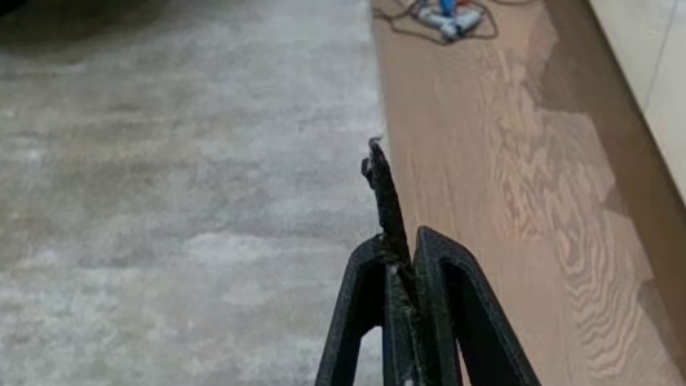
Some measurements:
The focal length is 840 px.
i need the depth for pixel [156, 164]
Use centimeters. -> 163.0 cm
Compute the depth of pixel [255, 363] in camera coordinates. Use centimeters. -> 128.0 cm
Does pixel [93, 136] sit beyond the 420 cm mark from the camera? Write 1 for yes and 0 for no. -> 0
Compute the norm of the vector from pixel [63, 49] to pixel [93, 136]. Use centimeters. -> 32.9 cm
